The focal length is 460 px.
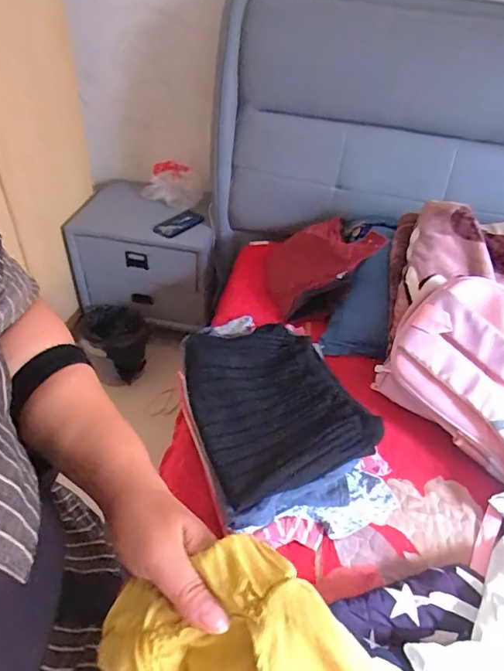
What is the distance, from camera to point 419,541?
802 millimetres

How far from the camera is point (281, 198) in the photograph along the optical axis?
53.21 inches

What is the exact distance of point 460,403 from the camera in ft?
2.91

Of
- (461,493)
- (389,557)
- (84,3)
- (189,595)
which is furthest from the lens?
(84,3)

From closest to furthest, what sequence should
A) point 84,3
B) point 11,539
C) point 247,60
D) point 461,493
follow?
point 11,539 → point 461,493 → point 84,3 → point 247,60

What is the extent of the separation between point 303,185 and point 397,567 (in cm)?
97.9

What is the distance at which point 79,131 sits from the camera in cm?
129.3

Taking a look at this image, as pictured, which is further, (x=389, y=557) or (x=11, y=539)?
(x=389, y=557)

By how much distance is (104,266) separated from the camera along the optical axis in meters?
1.50

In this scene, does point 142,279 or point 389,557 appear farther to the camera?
point 142,279

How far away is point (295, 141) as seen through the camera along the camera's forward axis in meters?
1.23

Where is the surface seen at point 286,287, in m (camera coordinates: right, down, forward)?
(0.096, -0.132, 1.278)

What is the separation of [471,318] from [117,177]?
120.8cm

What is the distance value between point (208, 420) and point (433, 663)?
49.8 centimetres

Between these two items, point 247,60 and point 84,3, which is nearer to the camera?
point 84,3

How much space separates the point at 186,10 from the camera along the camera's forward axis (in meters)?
1.13

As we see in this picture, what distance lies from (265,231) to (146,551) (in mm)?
1260

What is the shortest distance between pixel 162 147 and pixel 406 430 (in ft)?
3.57

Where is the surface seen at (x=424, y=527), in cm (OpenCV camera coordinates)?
(30.3, 33.8, 81.9)

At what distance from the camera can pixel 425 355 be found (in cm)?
91.1

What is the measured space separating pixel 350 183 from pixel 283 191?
7.45 inches

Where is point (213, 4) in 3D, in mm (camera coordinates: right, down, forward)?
(-88, -752, 1044)

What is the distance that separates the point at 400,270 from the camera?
3.657 feet
